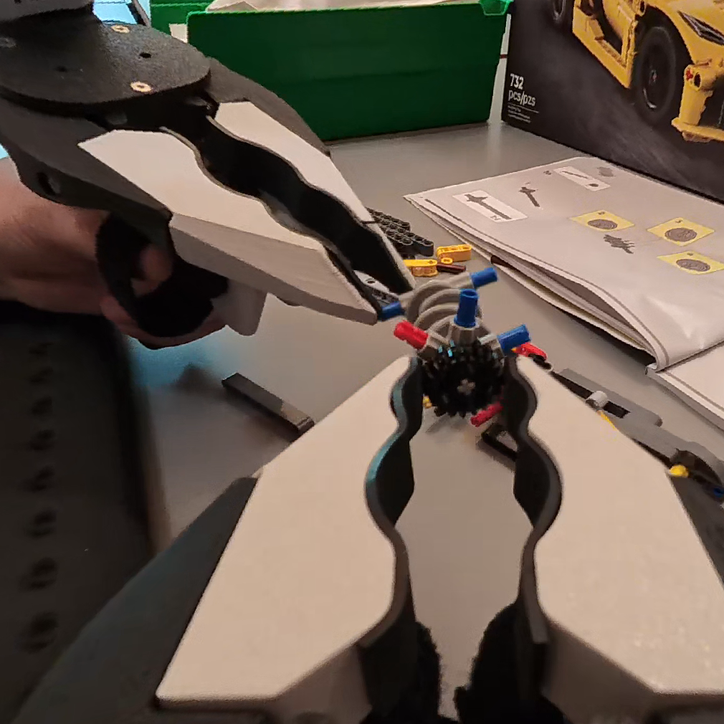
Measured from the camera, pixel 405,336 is 14 cm away.
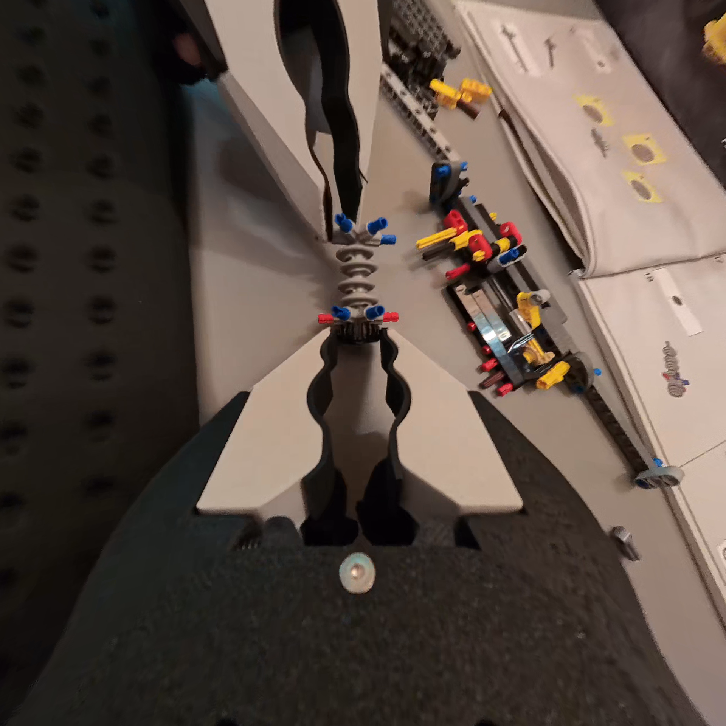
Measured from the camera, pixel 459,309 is 18 cm away.
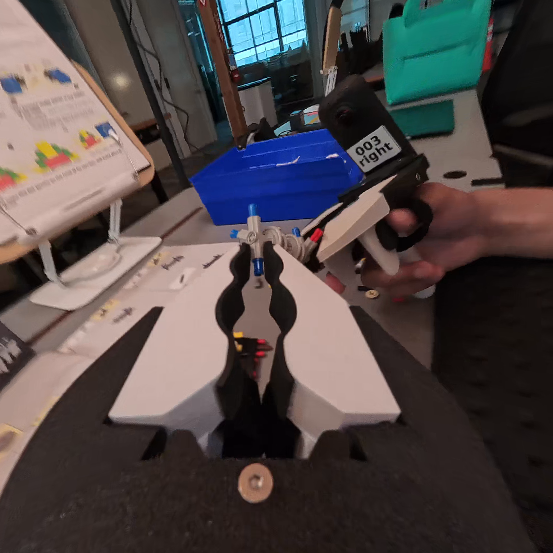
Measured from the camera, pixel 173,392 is 7 cm away.
